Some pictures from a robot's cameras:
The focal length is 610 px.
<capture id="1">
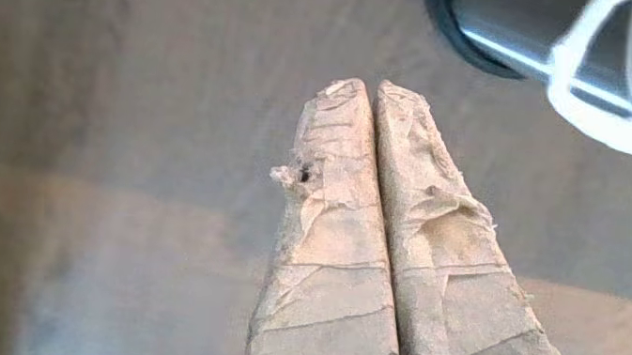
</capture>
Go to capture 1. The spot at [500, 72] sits 64 cm from the camera.
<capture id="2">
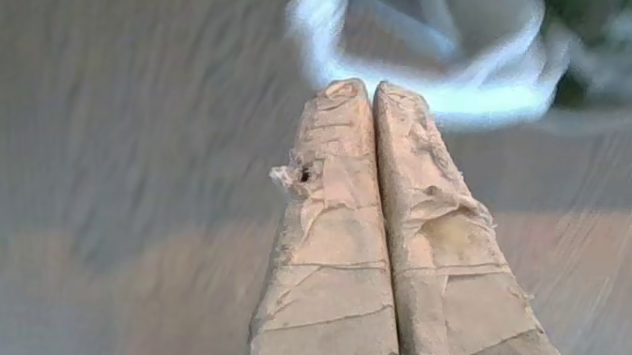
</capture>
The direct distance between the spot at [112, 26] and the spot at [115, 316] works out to 29 cm.
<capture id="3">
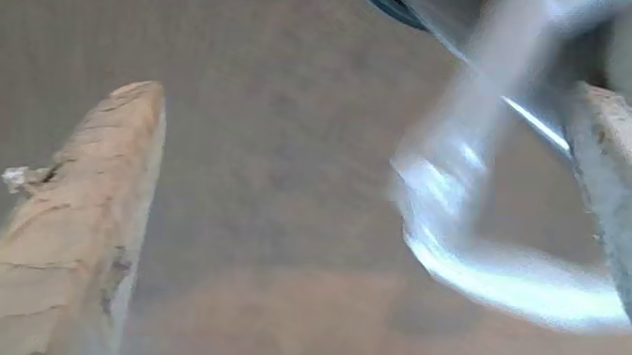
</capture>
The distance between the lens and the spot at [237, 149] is 47 cm.
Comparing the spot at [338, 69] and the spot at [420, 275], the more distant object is the spot at [420, 275].
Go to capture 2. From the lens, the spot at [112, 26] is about 48 cm away.
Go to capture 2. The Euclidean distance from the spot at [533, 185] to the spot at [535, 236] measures 7 cm.
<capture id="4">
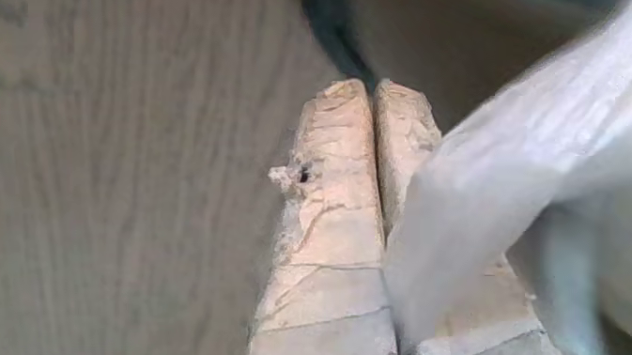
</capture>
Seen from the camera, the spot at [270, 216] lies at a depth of 46 cm.
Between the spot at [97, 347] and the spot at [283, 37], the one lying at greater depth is the spot at [97, 347].
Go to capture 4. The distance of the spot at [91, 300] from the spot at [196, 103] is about 18 cm.
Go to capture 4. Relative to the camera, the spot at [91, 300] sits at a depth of 47 cm.
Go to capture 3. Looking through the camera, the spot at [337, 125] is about 48 cm away.
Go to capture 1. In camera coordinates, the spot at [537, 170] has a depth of 71 cm.
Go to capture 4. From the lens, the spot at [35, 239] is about 44 cm away.
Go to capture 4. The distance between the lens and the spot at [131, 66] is 39 cm.
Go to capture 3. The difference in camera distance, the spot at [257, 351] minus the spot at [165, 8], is 19 cm.
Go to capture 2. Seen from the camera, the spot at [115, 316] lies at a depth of 61 cm.
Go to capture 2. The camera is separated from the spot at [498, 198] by 64 cm.
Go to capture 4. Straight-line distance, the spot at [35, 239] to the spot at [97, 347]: 11 cm.
